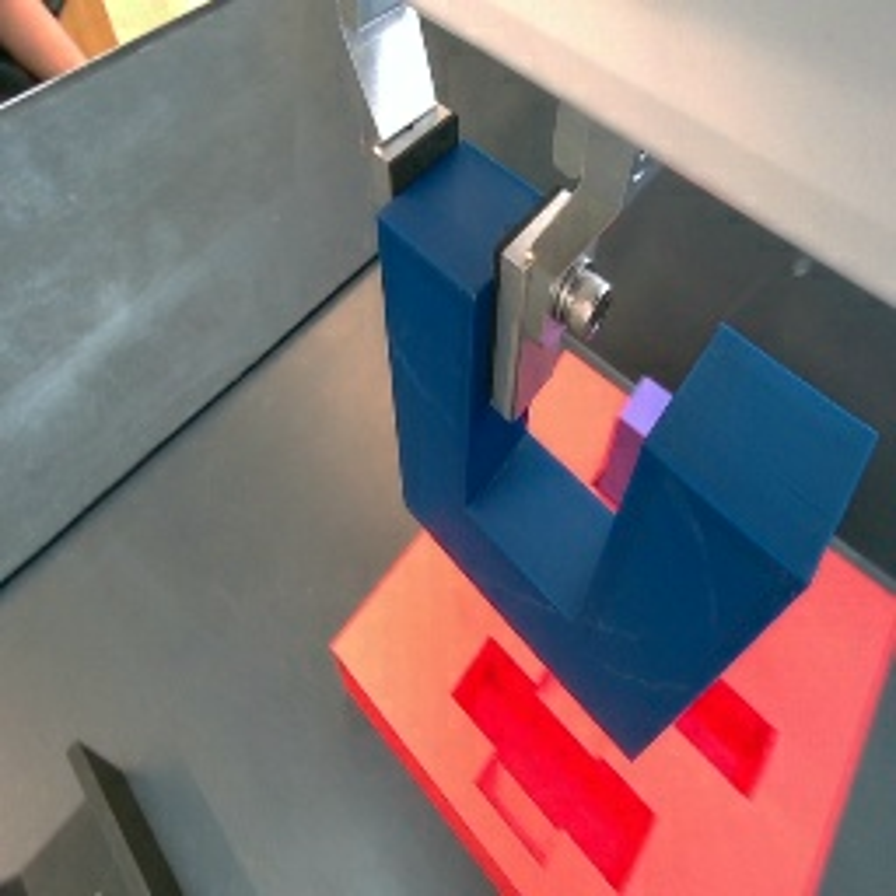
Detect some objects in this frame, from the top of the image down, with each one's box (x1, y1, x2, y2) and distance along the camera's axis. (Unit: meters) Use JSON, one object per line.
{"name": "red board with slots", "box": [332, 357, 896, 896], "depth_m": 0.269}
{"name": "purple block", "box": [595, 378, 672, 504], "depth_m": 0.303}

